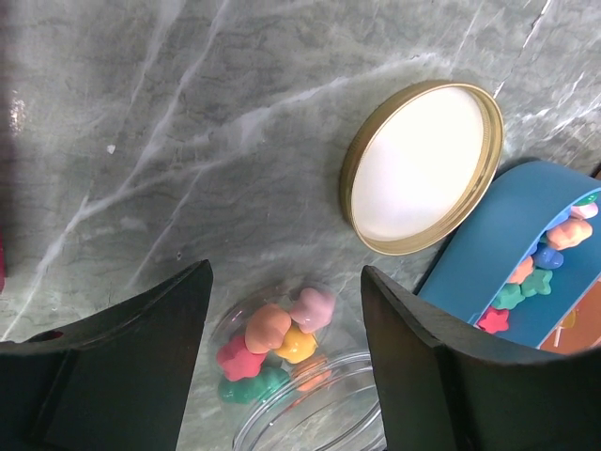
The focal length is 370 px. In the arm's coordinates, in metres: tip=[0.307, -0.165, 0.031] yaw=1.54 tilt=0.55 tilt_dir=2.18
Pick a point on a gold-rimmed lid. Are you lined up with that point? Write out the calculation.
Gold-rimmed lid: at (420, 164)
Going straight down, the gripper lands at: (265, 244)
Offset right in the image ≈ 0.078 m
Offset up in the image ≈ 0.025 m
Image right, in the arm's axes = (cos(yaw), sin(yaw)) = (cos(1.54), sin(1.54)) = (0.031, 1.000)
Image up, in the arm's axes = (-sin(yaw), cos(yaw)) = (-1.000, 0.031)
Move = offset right × image right + offset up × image up = 0.078 × (0.031, 1.000) + 0.025 × (-1.000, 0.031) = (-0.023, 0.079) m
Goal = tip + move = (0.307, -0.165) + (-0.023, 0.079) = (0.284, -0.086) m
Length of the move = √((-0.023)² + 0.079²) = 0.082 m
Lined up (within 0.02 m)? 0.082 ≥ 0.02, so no
